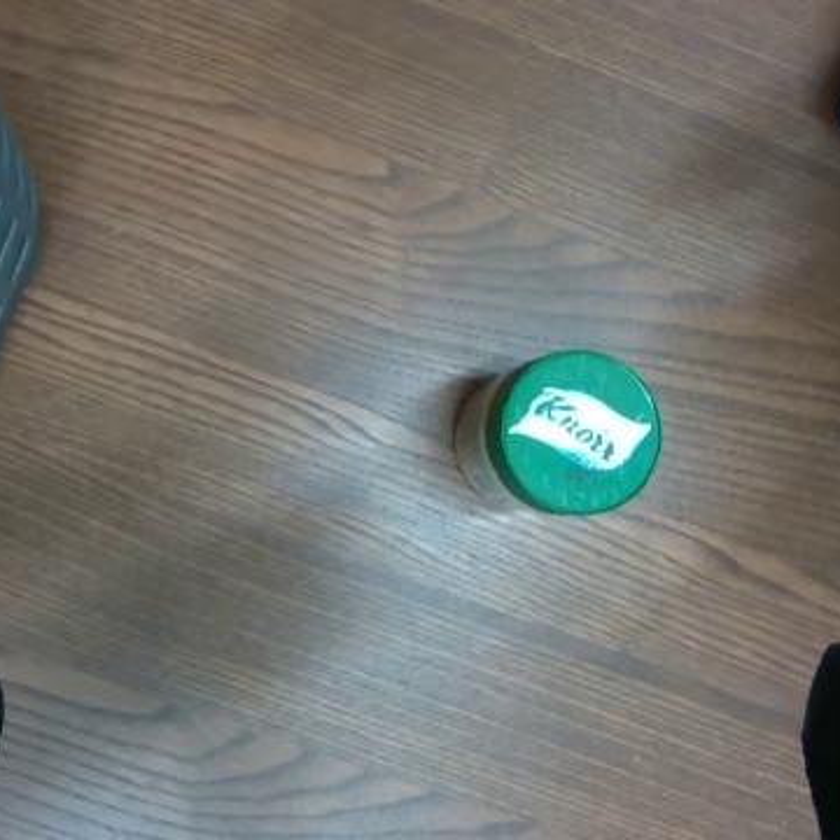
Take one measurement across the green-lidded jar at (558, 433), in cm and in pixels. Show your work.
Actual span ~ 6.3 cm
Edge pixels: (558, 353), (558, 514)
Span in pixels = 514 - 353 = 161 px
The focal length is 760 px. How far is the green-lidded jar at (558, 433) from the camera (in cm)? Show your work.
Distance = focal length * actual span / span in pixels = 760 * 6.3 / 161 = 29.7 cm
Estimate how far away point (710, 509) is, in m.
0.387
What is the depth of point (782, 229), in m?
0.402
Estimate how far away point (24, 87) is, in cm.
37.0
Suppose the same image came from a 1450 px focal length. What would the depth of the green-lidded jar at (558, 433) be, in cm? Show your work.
Distance = focal length * actual span / span in pixels = 1450 * 6.3 / 161 = 56.7 cm
